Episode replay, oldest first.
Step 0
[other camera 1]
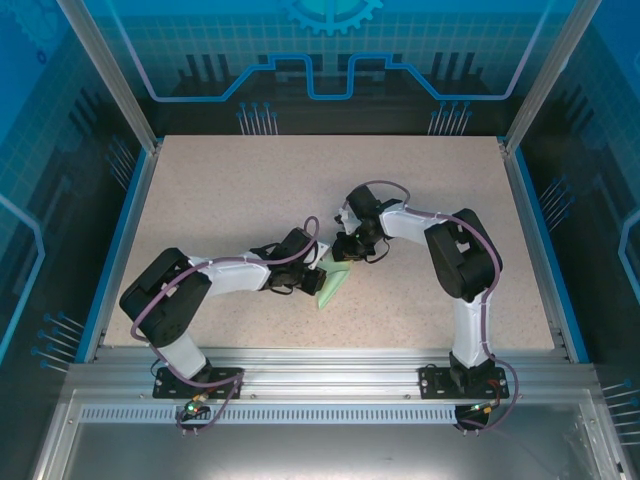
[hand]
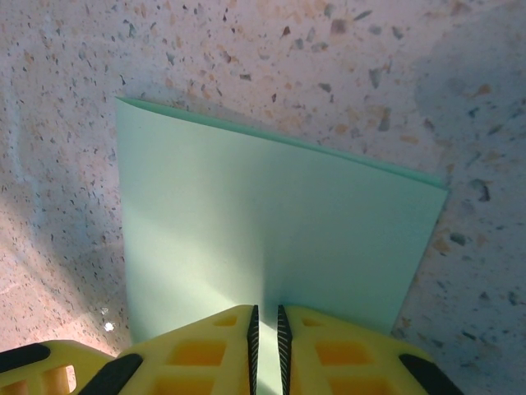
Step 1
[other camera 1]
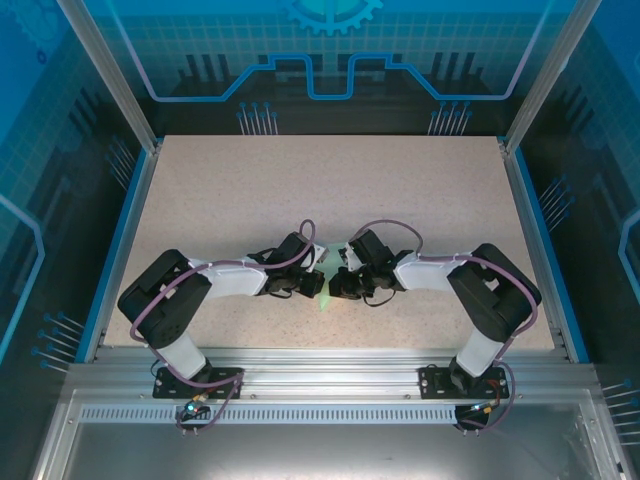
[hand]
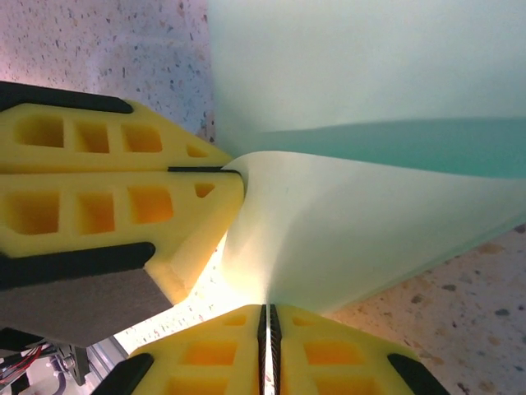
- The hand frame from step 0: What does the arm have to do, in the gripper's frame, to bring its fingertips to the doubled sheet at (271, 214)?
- 0.001 m right, 0.031 m up and 0.007 m forward
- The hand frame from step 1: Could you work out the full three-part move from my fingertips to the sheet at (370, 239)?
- 0.025 m right, 0.029 m up and 0.002 m back
